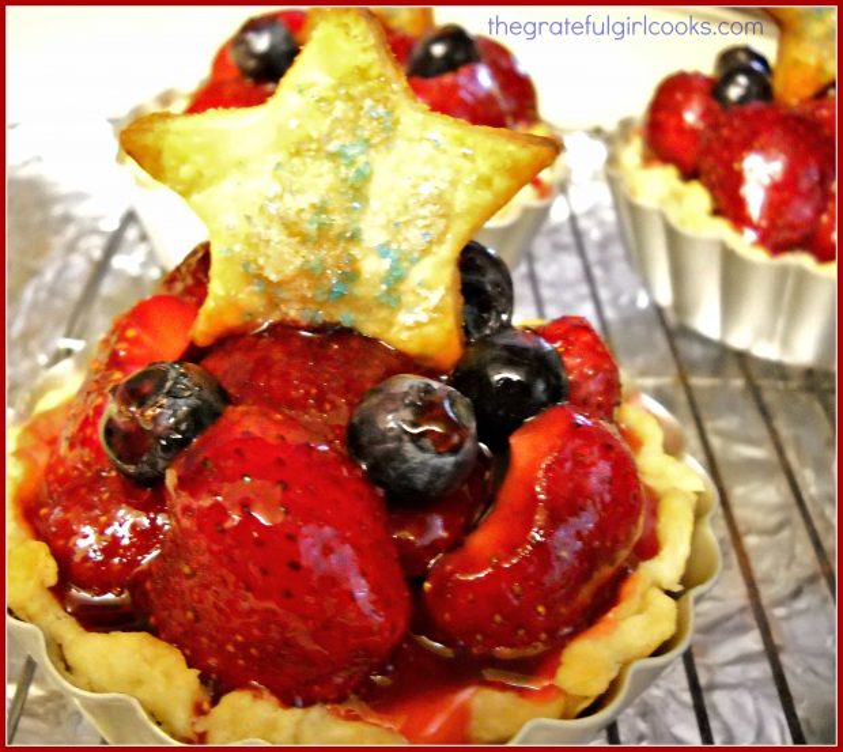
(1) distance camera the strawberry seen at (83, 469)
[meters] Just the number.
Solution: 0.222
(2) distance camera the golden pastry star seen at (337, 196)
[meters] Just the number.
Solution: 0.217
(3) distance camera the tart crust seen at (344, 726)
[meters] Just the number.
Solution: 0.202
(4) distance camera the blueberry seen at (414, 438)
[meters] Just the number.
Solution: 0.202
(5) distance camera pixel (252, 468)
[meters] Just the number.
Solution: 0.197
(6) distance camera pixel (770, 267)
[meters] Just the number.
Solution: 0.304
